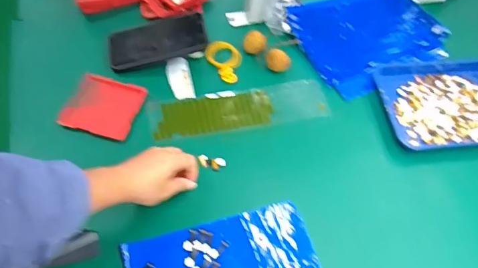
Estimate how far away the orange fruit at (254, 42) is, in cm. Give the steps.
Edges: (254, 29), (254, 55)
True size ≈ 4.3 cm
Size in pixels = 55 - 29 = 26 px
Focal length ≈ 430 px
Depth = focal length * true size / size in pixels = 430 * 4.3 / 26 = 71.1 cm
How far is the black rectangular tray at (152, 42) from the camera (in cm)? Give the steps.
Edges: (108, 55), (205, 30)
True size ≈ 15.8 cm
Size in pixels = sqrt((205 - 108)^2 + (55 - 30)^2) = 100 px
Depth = focal length * true size / size in pixels = 430 * 15.8 / 100 = 67.9 cm
